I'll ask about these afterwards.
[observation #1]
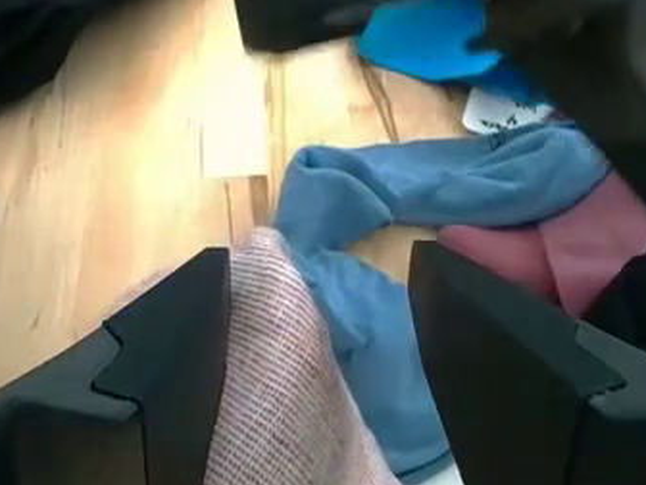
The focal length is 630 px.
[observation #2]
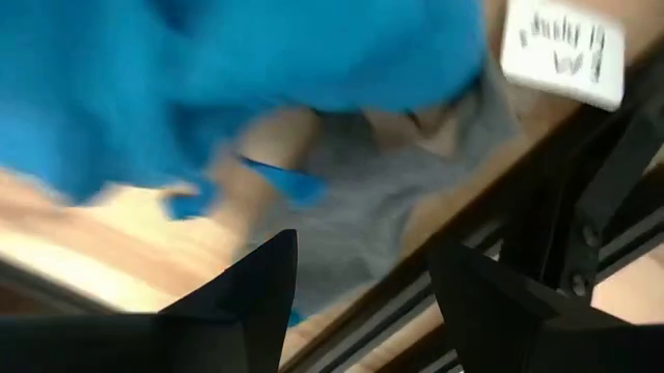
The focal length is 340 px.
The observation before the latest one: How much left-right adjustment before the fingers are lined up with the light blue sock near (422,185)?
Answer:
Right by 59 mm
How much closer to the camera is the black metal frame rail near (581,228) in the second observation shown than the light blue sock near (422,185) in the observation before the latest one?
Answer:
184 mm
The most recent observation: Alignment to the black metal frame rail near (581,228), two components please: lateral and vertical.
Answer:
Right by 68 mm, up by 7 mm
